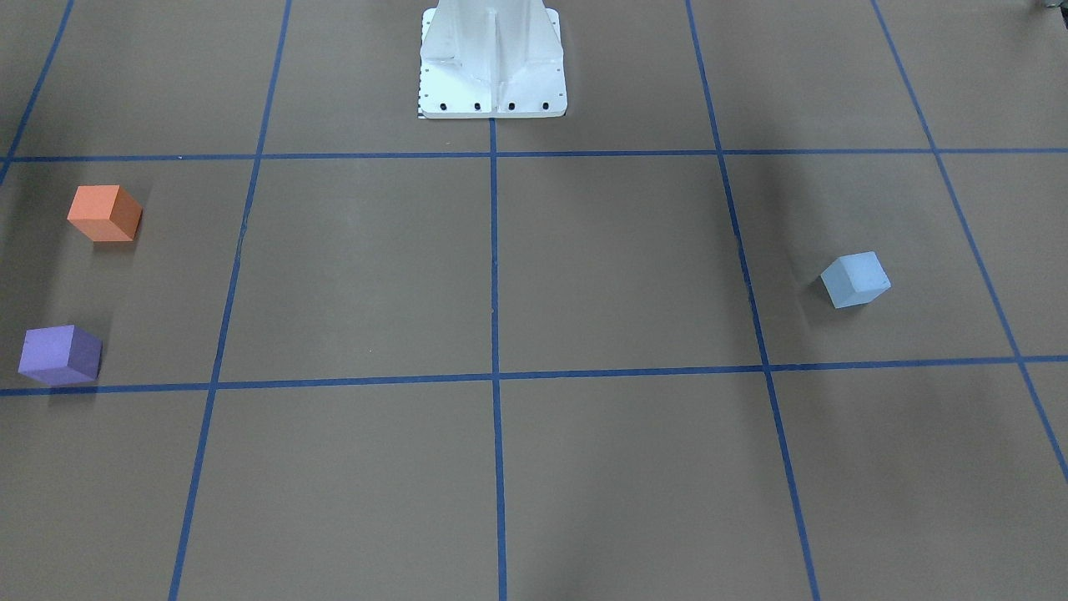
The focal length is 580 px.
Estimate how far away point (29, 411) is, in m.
0.78
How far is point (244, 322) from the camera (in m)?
0.85
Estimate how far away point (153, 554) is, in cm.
72.1
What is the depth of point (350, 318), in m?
0.86
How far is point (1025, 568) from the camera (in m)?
0.76
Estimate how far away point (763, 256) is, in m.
0.94
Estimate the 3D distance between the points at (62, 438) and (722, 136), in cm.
111.8
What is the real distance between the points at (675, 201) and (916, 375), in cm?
45.3
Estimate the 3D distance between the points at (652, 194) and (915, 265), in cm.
44.7
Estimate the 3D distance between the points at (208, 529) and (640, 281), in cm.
69.1
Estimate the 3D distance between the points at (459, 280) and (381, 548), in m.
0.39
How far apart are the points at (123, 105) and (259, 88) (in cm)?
22.8
